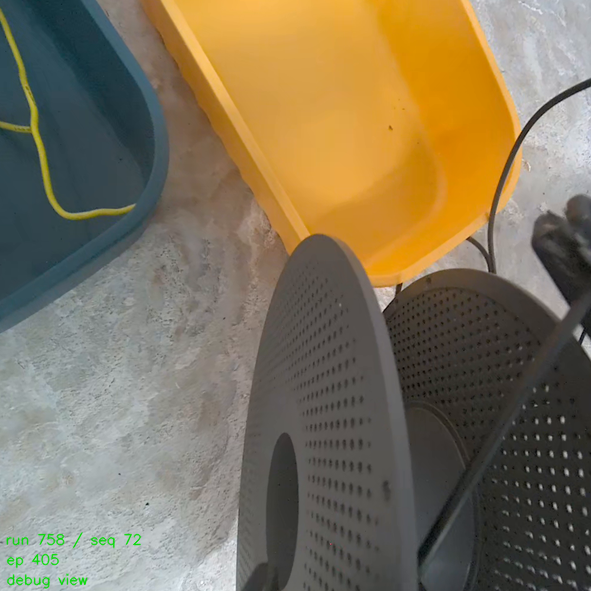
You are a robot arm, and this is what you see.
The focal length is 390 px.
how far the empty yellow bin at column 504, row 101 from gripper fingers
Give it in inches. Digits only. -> 11
